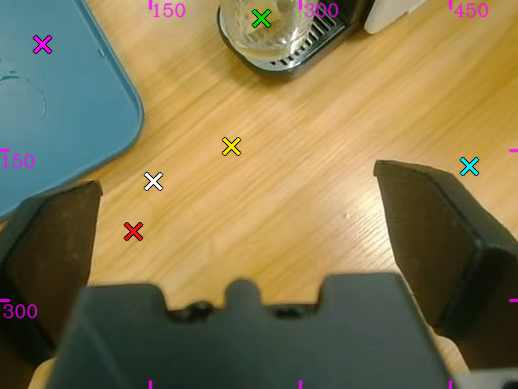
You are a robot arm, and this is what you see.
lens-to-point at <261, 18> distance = 23 centimeters
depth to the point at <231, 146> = 28 centimeters
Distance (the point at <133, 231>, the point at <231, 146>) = 10 centimeters
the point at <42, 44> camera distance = 30 centimeters
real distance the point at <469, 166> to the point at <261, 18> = 19 centimeters
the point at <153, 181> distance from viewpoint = 28 centimeters
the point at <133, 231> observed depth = 27 centimeters
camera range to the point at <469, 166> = 28 centimeters
